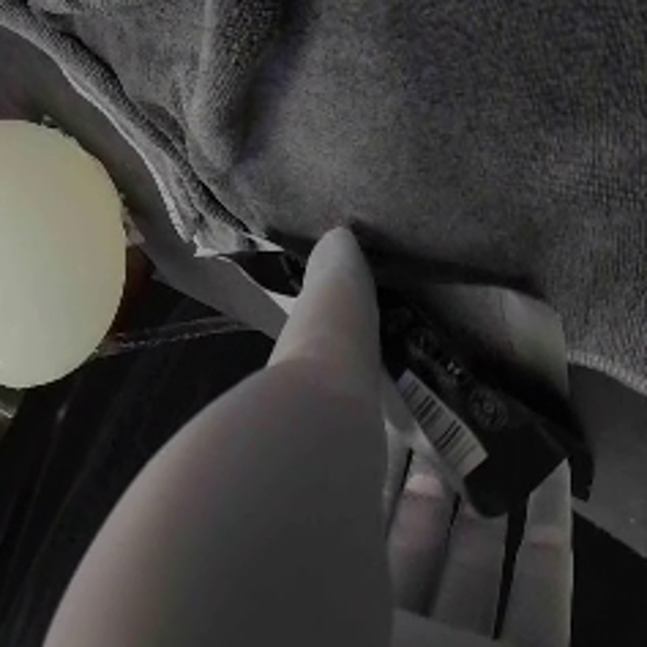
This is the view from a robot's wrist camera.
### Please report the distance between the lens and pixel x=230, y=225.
191 millimeters

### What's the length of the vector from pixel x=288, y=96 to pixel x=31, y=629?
1456 millimeters

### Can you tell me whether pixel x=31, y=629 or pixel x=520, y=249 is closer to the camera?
Pixel x=520, y=249

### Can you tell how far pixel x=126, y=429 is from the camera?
950 millimeters

